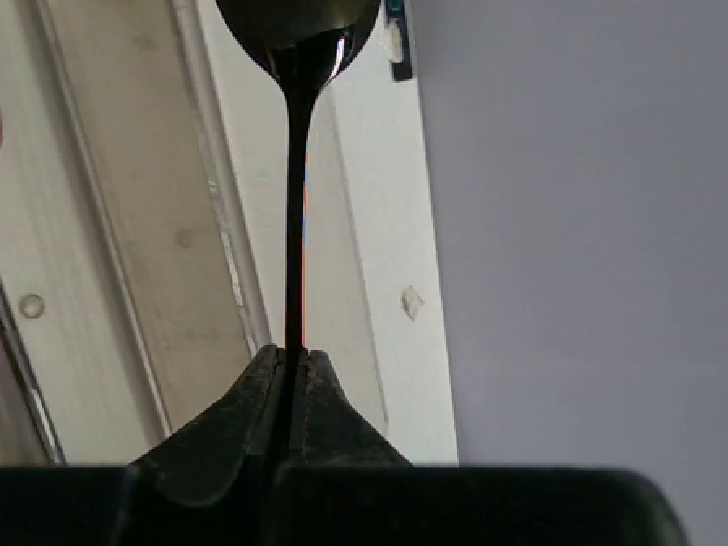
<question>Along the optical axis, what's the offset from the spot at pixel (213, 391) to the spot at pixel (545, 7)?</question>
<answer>17.3 cm</answer>
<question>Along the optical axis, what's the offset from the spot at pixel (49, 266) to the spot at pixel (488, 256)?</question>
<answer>27.0 cm</answer>
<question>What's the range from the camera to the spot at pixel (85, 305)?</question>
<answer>22.9 cm</answer>
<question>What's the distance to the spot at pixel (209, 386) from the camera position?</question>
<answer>24.0 cm</answer>
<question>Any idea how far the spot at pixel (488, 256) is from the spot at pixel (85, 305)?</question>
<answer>32.5 cm</answer>
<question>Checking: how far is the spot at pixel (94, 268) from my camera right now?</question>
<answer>23.2 cm</answer>
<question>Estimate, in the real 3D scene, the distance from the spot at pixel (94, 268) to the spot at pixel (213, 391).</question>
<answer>6.5 cm</answer>
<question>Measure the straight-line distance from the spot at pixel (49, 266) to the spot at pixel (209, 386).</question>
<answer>7.3 cm</answer>
